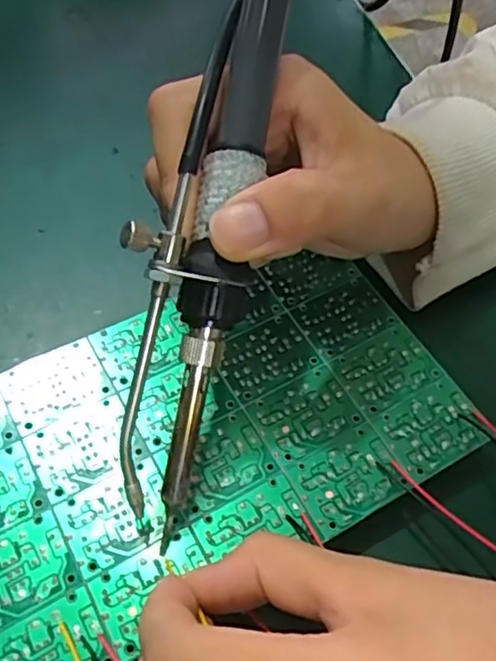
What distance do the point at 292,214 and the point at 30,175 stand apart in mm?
176

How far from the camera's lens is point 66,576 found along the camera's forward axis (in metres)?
0.192

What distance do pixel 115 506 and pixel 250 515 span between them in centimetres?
4.3

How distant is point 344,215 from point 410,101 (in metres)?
0.129

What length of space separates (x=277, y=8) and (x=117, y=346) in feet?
0.401

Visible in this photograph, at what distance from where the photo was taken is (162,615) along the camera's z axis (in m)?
0.157

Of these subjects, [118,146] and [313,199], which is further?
[118,146]

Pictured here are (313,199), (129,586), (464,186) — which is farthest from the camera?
(464,186)

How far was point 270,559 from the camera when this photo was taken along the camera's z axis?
176mm

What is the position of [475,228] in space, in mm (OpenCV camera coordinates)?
(84, -38, 244)

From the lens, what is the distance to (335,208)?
0.175 meters

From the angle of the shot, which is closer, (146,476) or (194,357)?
(194,357)

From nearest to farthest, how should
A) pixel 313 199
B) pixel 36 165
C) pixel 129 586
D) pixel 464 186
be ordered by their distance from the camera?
pixel 313 199
pixel 129 586
pixel 464 186
pixel 36 165

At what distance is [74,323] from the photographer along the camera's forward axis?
0.256 m

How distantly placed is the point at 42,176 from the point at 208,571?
20.3cm

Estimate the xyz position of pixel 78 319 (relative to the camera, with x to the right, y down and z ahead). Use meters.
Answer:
(-0.068, -0.004, 0.257)

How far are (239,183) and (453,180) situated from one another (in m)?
0.090

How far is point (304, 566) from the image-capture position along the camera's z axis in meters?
0.172

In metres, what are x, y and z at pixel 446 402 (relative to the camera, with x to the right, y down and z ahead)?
(0.069, 0.025, 0.230)

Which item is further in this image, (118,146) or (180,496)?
(118,146)

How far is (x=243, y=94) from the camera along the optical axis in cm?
18.5

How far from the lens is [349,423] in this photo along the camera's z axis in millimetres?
224

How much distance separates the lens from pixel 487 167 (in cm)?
24.3
